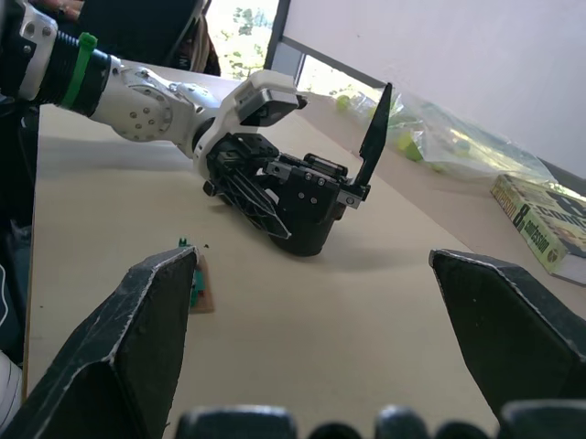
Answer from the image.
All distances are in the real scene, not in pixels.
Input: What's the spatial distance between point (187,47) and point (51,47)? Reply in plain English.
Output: Roughly 31.8 inches.
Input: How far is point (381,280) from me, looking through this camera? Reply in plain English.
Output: Estimated at 10.8 inches.
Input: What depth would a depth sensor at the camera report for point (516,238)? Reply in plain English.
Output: Depth: 16.7 inches.
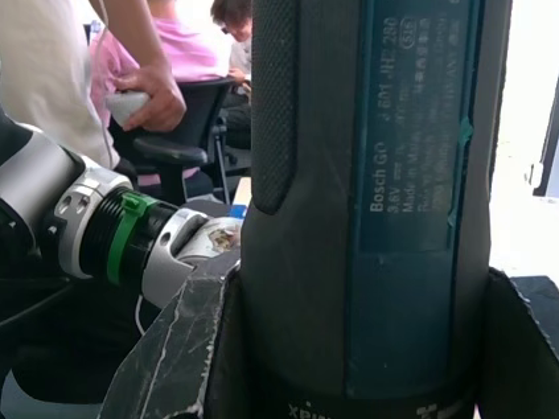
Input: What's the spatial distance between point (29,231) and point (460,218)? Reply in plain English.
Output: Roughly 10.5 inches.
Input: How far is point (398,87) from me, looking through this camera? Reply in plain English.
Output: Estimated at 2.4 inches.
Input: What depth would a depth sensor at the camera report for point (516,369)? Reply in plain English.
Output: Depth: 2.7 inches.
